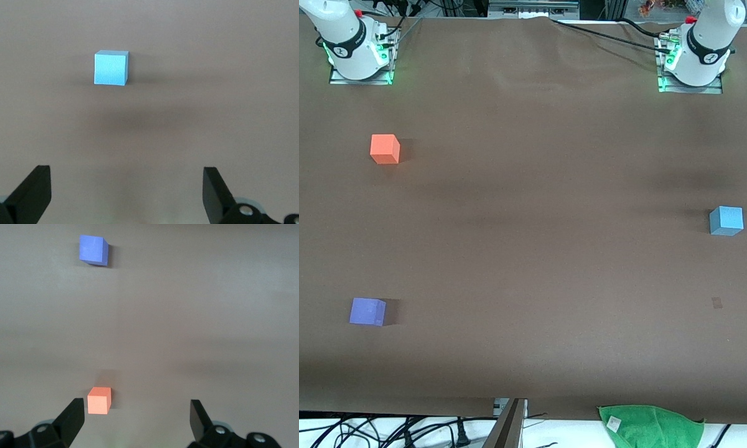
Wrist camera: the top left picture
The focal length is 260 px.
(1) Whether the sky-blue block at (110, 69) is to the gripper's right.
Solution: no
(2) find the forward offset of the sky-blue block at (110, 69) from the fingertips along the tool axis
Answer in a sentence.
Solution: Along where the gripper points, the separation between its tips and the sky-blue block at (110, 69) is 322 millimeters.
